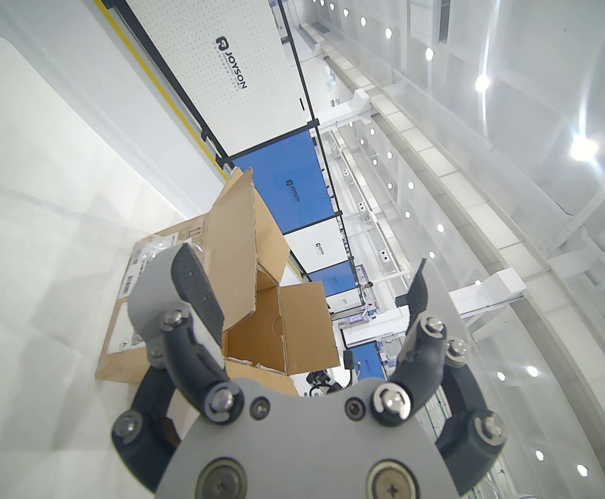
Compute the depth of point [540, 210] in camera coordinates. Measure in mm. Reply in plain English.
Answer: In this image, the depth of point [540, 210] is roughly 4472 millimeters.
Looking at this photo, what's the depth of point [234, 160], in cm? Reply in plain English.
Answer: The estimated depth of point [234, 160] from the camera is 245.0 centimeters.
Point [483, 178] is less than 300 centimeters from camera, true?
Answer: No
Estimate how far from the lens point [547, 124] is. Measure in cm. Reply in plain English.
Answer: Point [547, 124] lies at roughly 376.4 centimeters from the camera.
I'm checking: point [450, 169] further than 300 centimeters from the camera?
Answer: Yes
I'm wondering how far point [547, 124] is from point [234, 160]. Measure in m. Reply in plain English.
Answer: The Euclidean distance from point [234, 160] to point [547, 124] measures 5.597 meters.
